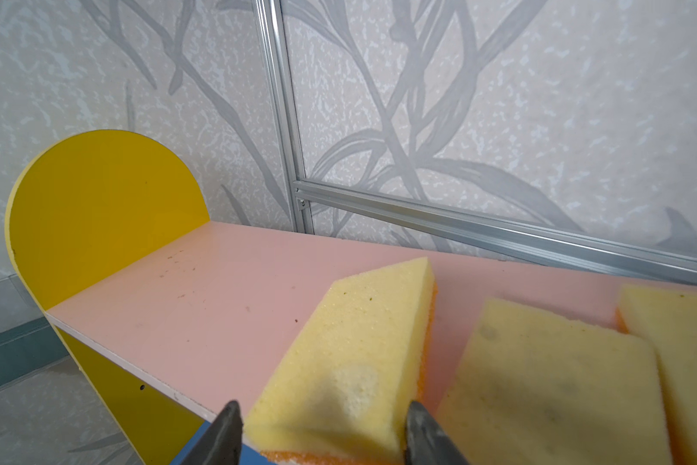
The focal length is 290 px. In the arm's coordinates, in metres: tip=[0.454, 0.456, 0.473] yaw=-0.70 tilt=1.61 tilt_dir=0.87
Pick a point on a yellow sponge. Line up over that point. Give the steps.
Yellow sponge: pixel (346, 344)
Going straight down, the gripper lands at: (318, 425)
Error right in the image ≈ 0.012 m
Error up in the image ≈ 0.037 m
Image right, in the arm's axes = (cos(yaw), sin(yaw)) = (cos(-0.70), sin(-0.70)) = (0.765, -0.644)
Image up, in the arm's axes = (-sin(yaw), cos(yaw)) = (0.644, 0.765)
Move = error right × image right + error up × image up = 0.012 × (0.765, -0.644) + 0.037 × (0.644, 0.765) = (0.033, 0.021) m
Goal = tip + move = (0.454, 0.456) + (0.033, 0.021) = (0.487, 0.477) m
Distance to move = √(0.033² + 0.021²) = 0.039 m
Lined up to begin with (within 0.02 m)? 0.039 ≥ 0.02, so no
